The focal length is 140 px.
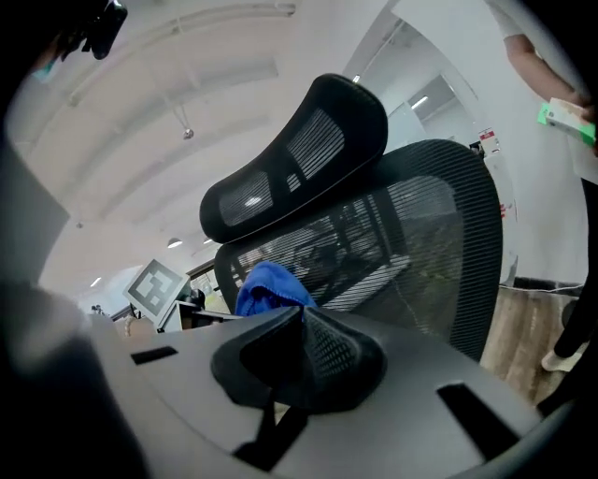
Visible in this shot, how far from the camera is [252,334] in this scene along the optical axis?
6.4 cm

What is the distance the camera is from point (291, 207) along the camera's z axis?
20.7 cm

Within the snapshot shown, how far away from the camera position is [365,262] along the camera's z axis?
6.72 inches

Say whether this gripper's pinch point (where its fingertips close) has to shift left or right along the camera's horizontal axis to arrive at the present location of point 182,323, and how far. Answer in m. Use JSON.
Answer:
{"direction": "left", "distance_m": 0.136}

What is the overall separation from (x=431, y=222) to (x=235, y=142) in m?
4.240

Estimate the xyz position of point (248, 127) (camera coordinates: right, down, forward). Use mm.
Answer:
(-1355, -2705, 2816)

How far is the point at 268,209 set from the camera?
23.3 centimetres

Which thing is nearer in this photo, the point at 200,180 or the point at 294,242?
the point at 294,242

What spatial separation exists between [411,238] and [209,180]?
16.025 ft

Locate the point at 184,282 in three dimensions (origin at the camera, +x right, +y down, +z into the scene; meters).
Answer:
(-0.144, 0.053, 0.138)

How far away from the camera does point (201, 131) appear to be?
2.232 m

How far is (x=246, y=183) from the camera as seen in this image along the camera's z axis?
0.257m

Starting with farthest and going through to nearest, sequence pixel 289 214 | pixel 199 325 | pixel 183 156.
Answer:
1. pixel 183 156
2. pixel 289 214
3. pixel 199 325

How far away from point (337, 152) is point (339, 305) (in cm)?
20.1

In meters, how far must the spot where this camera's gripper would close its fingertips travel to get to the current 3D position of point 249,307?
0.106

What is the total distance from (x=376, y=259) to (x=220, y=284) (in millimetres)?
362

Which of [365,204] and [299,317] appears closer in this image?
[299,317]

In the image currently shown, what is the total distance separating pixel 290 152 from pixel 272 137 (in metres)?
4.291

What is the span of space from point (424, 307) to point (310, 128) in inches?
10.46

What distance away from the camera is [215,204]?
0.267 meters

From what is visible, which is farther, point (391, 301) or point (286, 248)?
point (286, 248)

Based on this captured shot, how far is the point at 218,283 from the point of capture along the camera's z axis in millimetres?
332

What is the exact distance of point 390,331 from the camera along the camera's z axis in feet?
0.207

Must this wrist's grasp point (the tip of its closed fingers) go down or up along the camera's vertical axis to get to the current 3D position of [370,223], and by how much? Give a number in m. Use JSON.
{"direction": "up", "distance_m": 0.071}

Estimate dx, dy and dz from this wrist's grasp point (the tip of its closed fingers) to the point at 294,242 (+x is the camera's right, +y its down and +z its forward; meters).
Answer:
(-0.007, -0.046, 0.115)

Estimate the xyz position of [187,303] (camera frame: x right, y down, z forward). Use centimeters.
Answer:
(-13.8, 7.8, 13.2)

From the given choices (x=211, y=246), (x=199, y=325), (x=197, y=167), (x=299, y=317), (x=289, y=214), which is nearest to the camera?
(x=299, y=317)
